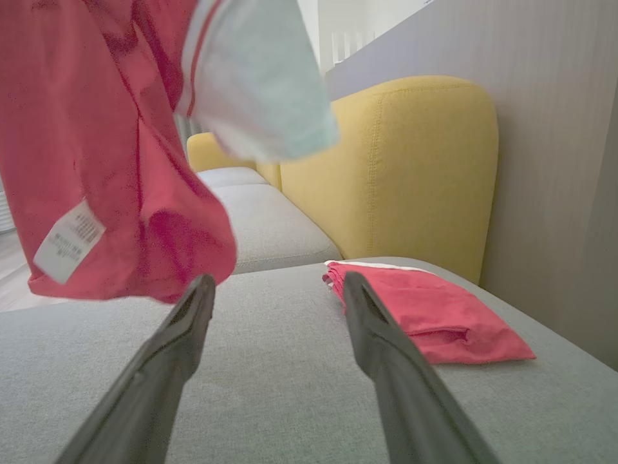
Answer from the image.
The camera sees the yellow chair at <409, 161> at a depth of 65.2 cm.
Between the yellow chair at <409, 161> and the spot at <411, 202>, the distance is 8.2 cm.
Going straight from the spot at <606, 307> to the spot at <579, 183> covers 25.7 cm.
